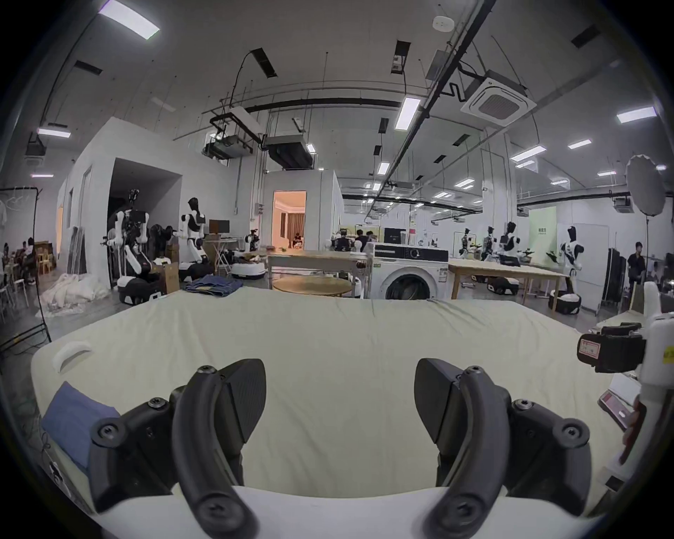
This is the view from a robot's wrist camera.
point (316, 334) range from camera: 58 cm
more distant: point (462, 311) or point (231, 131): point (231, 131)
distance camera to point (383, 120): 571 cm
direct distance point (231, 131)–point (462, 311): 637 cm
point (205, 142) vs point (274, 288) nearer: point (274, 288)
